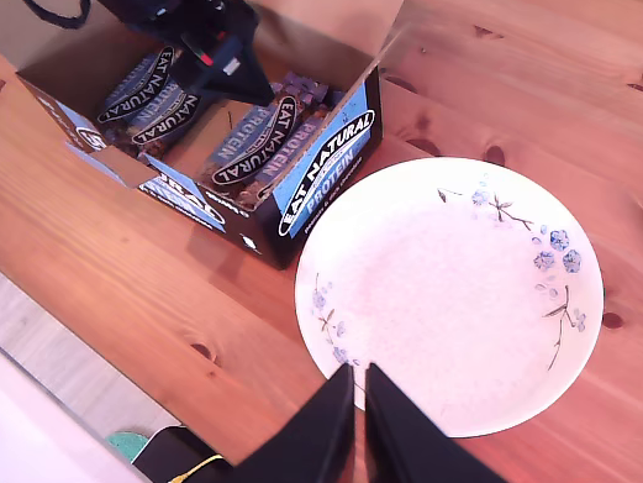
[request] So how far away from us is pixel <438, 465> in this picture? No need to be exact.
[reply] 8 cm.
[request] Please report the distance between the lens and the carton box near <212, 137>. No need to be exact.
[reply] 49 cm.
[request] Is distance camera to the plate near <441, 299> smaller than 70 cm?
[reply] Yes.
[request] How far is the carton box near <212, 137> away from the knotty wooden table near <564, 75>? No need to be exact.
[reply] 30 cm.
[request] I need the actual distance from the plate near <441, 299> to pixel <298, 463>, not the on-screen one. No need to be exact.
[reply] 31 cm.
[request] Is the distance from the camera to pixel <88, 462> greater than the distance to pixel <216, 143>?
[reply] No.
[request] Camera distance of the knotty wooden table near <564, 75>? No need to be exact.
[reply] 46 cm.
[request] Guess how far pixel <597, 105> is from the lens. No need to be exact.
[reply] 44 cm.
